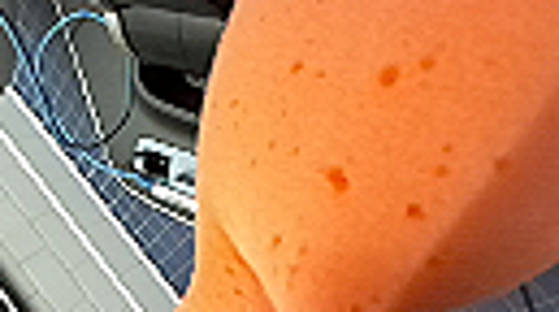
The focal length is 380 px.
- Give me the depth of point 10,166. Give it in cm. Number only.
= 98.4
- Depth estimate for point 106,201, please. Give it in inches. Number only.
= 38.8
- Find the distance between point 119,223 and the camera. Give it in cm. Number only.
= 99.2
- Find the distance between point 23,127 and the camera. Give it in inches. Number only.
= 41.2
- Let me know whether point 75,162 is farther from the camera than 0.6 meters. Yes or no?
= Yes
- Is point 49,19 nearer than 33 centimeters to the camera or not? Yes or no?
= No
